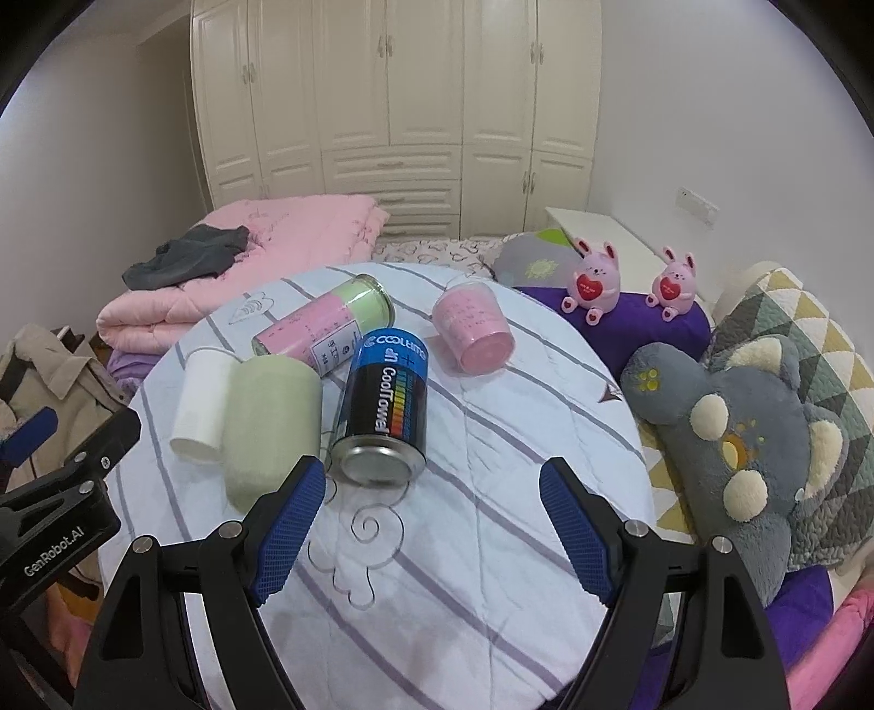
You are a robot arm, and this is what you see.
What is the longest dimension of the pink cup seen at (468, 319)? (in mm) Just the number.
88
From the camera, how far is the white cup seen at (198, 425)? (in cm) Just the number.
21.5
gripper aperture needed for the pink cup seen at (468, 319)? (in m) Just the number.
0.058
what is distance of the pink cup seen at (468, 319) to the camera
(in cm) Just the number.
29.2
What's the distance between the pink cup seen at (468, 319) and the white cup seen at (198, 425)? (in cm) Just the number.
24.4
